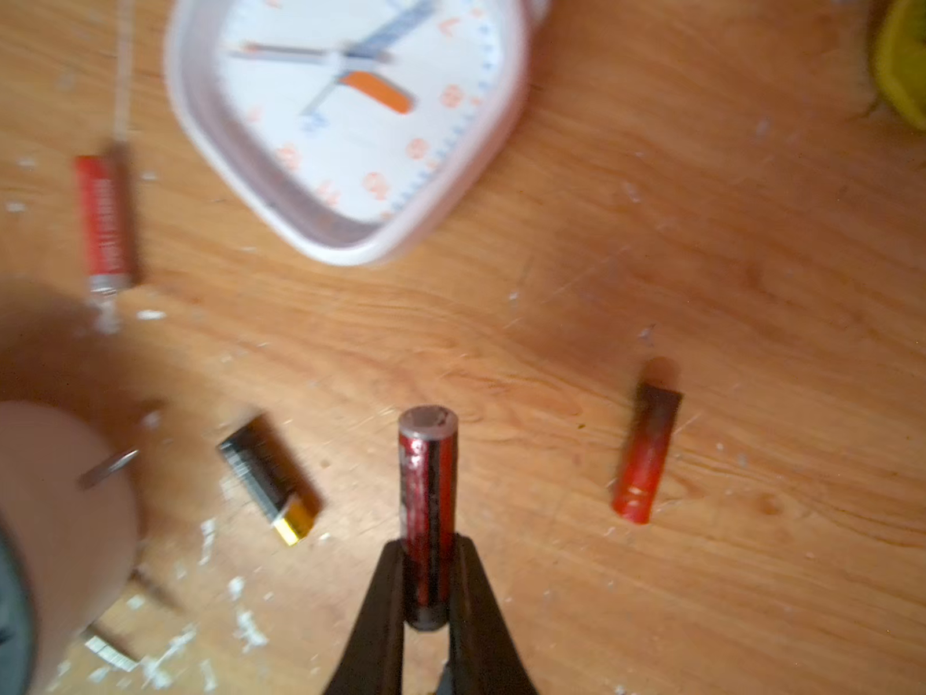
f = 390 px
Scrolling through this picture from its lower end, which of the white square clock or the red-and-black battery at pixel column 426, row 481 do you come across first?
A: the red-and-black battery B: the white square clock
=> A
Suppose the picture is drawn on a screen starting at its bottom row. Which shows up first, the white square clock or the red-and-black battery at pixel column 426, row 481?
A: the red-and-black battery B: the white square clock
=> A
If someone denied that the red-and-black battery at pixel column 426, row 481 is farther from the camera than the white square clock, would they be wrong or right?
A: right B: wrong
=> A
